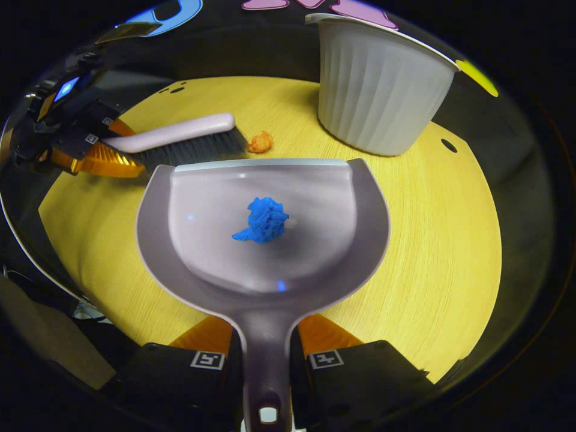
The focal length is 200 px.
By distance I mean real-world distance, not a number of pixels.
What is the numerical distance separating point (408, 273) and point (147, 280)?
11.63 inches

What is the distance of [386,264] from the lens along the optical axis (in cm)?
18.5

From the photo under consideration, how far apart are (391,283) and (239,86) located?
58.5 cm

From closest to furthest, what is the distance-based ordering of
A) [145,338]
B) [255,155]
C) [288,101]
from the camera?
[145,338] < [255,155] < [288,101]

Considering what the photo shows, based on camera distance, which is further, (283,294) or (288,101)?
(288,101)

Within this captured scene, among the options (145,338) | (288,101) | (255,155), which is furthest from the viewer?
(288,101)

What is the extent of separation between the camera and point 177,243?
0.16 metres

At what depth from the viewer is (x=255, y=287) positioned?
0.15 meters

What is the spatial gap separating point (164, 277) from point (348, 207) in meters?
0.18

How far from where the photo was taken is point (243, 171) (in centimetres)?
18.5

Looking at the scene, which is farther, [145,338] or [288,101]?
[288,101]

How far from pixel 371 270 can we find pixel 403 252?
9.8 centimetres

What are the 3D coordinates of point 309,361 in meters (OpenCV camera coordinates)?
(0.013, 0.075, 0.064)

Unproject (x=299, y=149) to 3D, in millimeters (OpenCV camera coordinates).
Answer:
(19, -110, 264)

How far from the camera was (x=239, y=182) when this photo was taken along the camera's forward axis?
18.5 centimetres

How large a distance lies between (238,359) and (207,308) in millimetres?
52

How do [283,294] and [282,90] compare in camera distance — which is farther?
[282,90]

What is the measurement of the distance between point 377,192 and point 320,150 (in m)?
0.13

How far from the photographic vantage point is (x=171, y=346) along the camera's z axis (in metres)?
0.06

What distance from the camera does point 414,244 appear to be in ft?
0.64

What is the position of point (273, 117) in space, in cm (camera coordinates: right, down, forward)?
(-2.1, -20.6, 31.0)

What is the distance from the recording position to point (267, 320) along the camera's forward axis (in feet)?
0.34

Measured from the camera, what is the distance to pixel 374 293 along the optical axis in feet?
0.56
